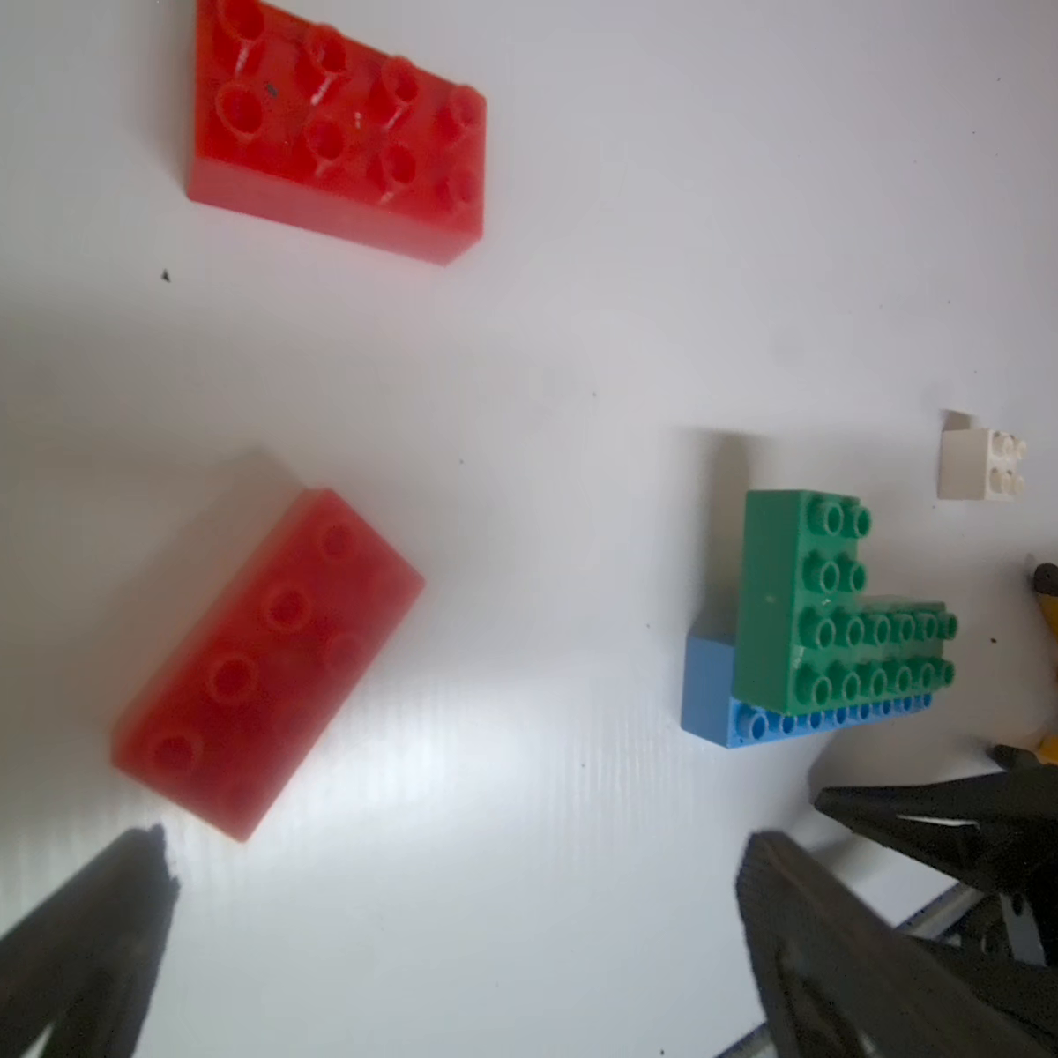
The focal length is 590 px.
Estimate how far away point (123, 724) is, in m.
0.127
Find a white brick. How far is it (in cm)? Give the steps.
Pixel: (981, 465)
Edge pixels: (940, 463), (1019, 465)
Size in the image = √((1019 - 940)² + (465 - 463)²) = 79 px
Physical size ≈ 3.6 cm
Distance = focal length × physical size / size in the image = 590 × 3.6 / 79 = 26.9 cm
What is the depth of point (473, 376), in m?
0.162
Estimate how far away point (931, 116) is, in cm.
27.2
